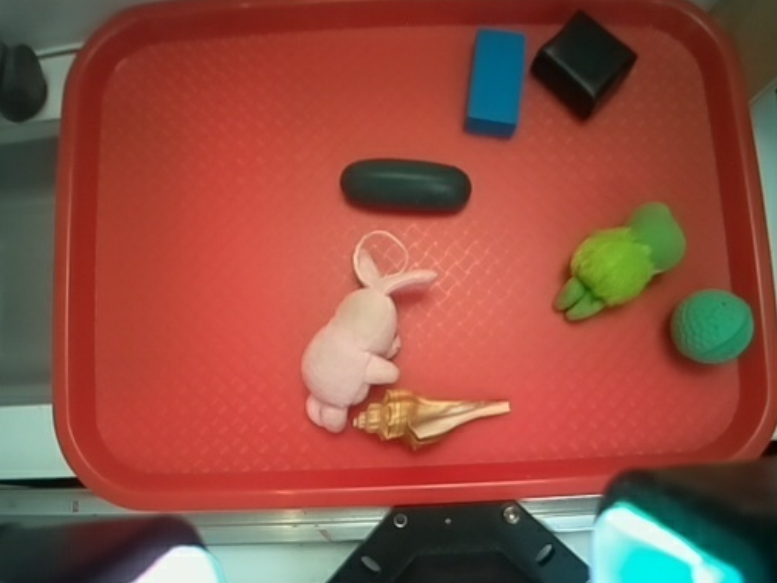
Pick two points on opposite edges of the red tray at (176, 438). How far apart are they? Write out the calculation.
True span: about 40.6 cm
Opposite edges: (56, 255), (764, 233)
Span in the image = sqrt((764 - 56)^2 + (255 - 233)^2) = 708 px
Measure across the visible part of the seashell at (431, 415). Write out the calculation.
True span: about 2.5 cm
Opposite edges: (428, 444), (433, 399)
Span in the image = sqrt((433 - 428)^2 + (444 - 399)^2) = 45 px
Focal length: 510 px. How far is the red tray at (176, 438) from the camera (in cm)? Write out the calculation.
Distance from the camera = focal length * true span / span in the image = 510 * 40.6 / 708 = 29.2 cm
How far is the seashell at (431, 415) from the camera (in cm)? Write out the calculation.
Distance from the camera = focal length * true span / span in the image = 510 * 2.5 / 45 = 28.3 cm
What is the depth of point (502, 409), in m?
0.284
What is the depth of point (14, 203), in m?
0.294
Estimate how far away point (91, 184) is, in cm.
28.9
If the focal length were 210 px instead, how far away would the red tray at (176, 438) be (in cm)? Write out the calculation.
Distance from the camera = focal length * true span / span in the image = 210 * 40.6 / 708 = 12.0 cm
